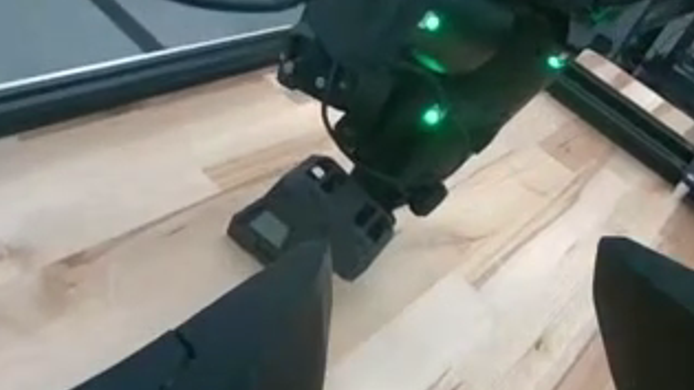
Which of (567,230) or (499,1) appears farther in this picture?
(567,230)

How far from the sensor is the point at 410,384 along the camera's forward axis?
40.7 cm

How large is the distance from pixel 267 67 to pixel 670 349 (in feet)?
1.76

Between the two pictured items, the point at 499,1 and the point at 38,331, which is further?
the point at 38,331

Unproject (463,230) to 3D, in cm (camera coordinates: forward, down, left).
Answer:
(52.7, 2.6, -8.7)

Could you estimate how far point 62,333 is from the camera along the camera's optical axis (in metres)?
0.36

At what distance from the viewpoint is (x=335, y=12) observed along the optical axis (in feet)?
1.00

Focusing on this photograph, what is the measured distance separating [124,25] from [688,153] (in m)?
1.89

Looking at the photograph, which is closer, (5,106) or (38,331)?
(38,331)

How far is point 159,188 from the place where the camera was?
45.1 cm

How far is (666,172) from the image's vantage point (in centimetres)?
70.0

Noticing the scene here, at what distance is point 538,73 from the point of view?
1.065ft

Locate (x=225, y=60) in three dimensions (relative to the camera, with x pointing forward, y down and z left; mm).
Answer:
(558, -105, 93)

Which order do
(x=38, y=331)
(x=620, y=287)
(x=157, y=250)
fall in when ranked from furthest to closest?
1. (x=157, y=250)
2. (x=38, y=331)
3. (x=620, y=287)

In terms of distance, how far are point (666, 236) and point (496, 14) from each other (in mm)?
418

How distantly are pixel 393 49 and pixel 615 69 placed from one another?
0.66m

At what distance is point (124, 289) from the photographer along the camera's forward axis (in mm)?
389

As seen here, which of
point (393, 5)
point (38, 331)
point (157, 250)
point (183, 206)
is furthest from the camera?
point (183, 206)

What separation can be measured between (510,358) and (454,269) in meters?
0.07

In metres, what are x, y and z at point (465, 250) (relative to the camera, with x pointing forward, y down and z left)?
(0.511, 0.039, -0.086)

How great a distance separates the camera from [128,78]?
19.58 inches

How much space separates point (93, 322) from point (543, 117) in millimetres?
488

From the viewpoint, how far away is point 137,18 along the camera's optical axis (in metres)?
2.27
